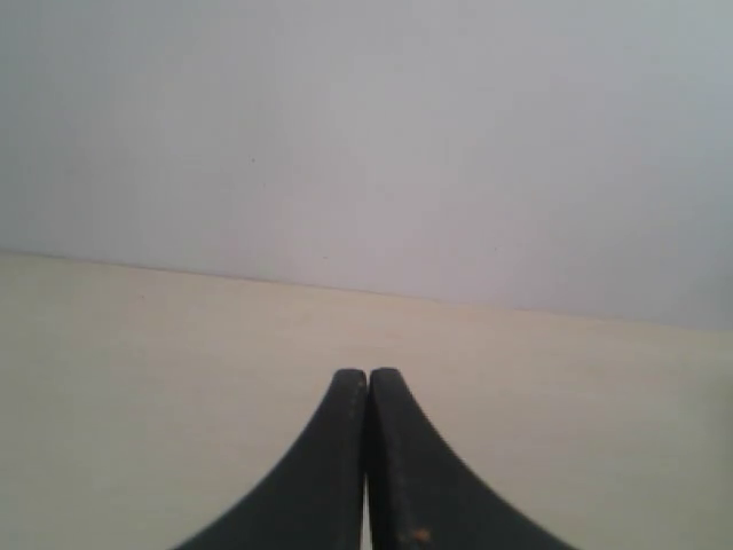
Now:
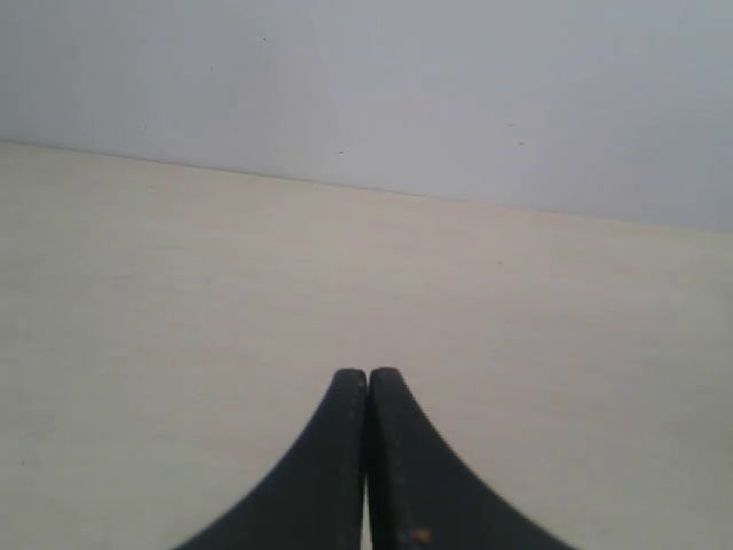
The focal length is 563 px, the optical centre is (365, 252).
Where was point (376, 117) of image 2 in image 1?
[361, 226]
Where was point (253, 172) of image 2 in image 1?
[244, 277]
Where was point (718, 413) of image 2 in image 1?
[694, 530]
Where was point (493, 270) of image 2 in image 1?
[476, 378]
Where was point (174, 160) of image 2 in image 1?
[168, 267]
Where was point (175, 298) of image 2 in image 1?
[167, 421]
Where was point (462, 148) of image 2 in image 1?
[443, 253]
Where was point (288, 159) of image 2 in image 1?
[277, 265]
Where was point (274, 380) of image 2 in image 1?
hidden
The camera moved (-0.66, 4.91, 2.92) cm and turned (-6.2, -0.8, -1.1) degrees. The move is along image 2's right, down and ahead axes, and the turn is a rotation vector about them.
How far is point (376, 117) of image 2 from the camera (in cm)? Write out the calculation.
Match in image 1: (361, 226)
Lens distortion: small
With the camera's turn undone = (361, 226) rotated by (6.2, 0.8, 1.1) degrees = (370, 164)
Disparity in y = 164 - 117 = 47 px
Pixels from centre = 164 - 252 = -88 px
Depth = (focal length * move down - pixels from centre * move ahead) / disparity = (563 * 4.91 - (-88) * 2.92) / 47 = (2764.33 - (-256.96)) / 47 = 3021.29 / 47 = 64.3 cm
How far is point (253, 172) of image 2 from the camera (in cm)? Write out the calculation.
Match in image 1: (244, 277)
Lens distortion: small
With the camera's turn undone = (244, 277) rotated by (6.2, 0.8, 1.1) degrees = (252, 214)
Disparity in y = 214 - 172 = 42 px
Pixels from centre = 214 - 252 = -38 px
Depth = (focal length * move down - pixels from centre * move ahead) / disparity = (563 * 4.91 - (-38) * 2.92) / 42 = (2764.33 - (-110.96)) / 42 = 2875.29 / 42 = 68.5 cm
